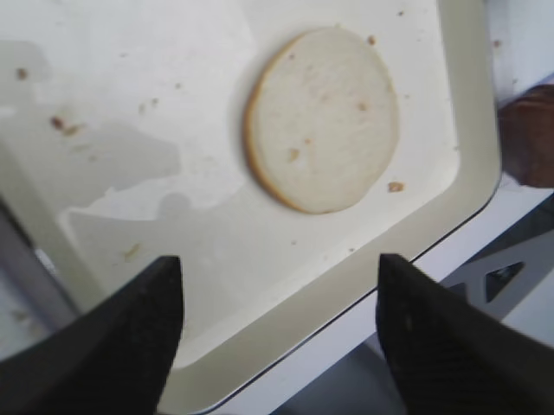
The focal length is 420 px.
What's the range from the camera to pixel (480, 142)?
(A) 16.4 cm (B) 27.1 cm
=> B
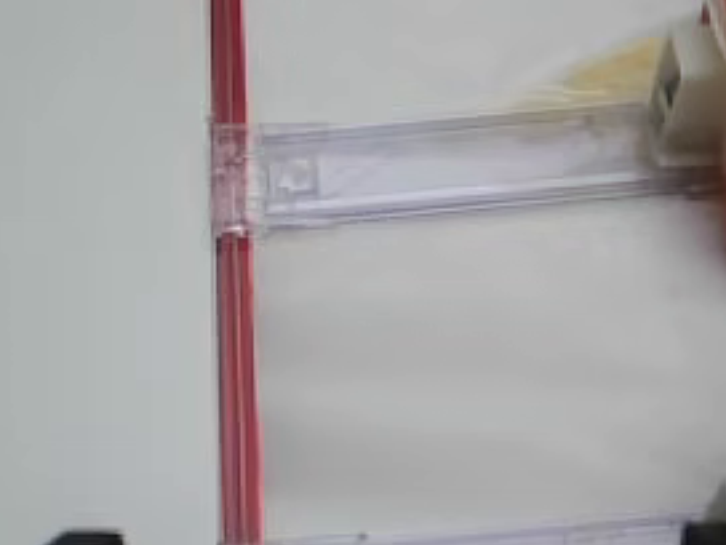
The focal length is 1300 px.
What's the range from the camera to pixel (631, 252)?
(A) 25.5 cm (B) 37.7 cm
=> B
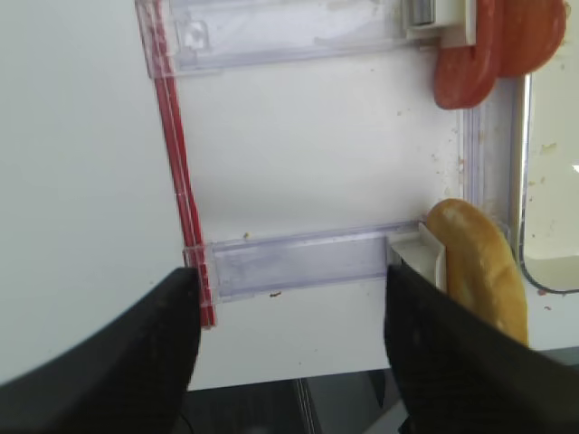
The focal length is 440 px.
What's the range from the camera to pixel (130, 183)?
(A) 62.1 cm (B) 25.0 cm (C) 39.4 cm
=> B
